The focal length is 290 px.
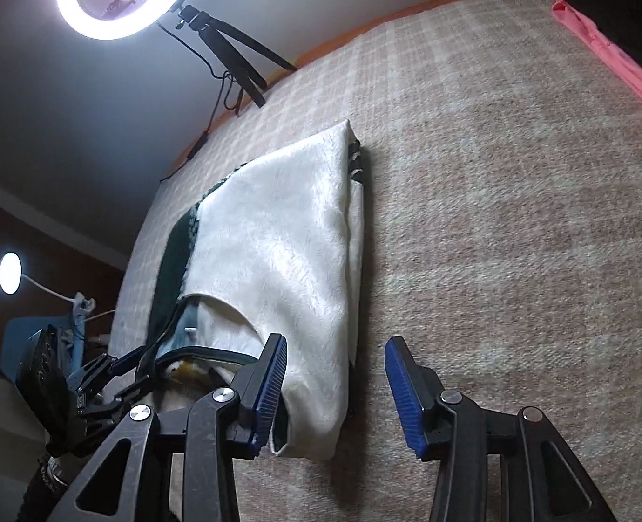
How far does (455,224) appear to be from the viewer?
0.123 meters

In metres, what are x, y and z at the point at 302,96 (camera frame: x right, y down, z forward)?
(-0.022, -0.184, 0.293)

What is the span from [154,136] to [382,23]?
1.844 feet

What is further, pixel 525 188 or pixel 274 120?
pixel 274 120

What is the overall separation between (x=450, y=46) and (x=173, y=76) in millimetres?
490

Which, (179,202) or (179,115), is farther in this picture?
(179,115)

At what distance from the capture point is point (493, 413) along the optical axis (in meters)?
0.068

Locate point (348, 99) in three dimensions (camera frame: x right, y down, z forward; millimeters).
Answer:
(23, -140, 225)

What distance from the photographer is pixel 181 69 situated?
0.408m

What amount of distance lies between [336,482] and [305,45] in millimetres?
514

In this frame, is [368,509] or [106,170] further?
[106,170]

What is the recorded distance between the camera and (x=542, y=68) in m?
0.116

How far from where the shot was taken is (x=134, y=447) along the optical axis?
0.049 meters

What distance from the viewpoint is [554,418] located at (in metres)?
0.066

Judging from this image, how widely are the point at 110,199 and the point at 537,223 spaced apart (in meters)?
1.203

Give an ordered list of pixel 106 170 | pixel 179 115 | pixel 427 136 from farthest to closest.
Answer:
pixel 106 170, pixel 179 115, pixel 427 136

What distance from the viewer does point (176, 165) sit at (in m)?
0.597

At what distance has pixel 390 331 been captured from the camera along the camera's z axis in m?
0.123

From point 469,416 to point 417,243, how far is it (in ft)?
0.274

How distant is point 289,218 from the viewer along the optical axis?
165 mm

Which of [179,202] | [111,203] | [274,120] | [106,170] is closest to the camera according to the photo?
[274,120]

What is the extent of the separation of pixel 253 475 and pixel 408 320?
0.125 meters

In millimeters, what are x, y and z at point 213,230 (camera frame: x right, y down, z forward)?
(-79, -23, 204)
